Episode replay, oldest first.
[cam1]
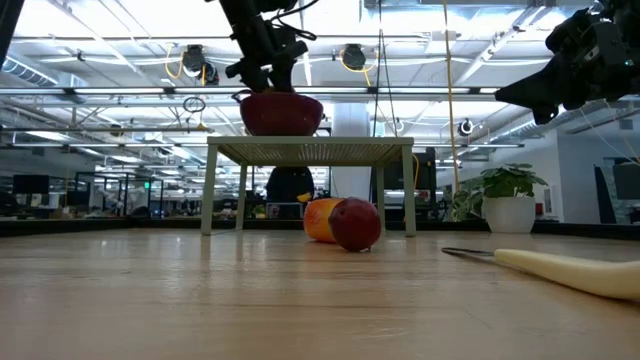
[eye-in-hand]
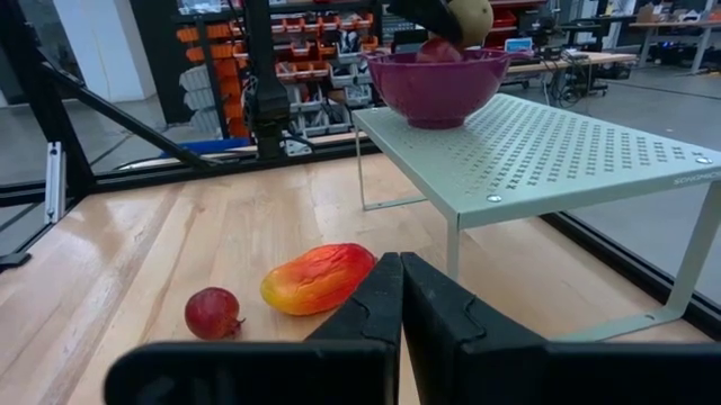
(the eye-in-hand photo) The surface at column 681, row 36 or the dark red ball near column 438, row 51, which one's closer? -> dark red ball near column 438, row 51
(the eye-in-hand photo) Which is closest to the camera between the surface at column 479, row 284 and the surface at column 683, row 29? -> surface at column 479, row 284
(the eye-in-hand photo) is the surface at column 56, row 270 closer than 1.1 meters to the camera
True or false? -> True.
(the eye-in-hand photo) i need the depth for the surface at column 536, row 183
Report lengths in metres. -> 0.256
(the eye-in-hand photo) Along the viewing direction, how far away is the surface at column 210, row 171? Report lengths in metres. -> 0.744
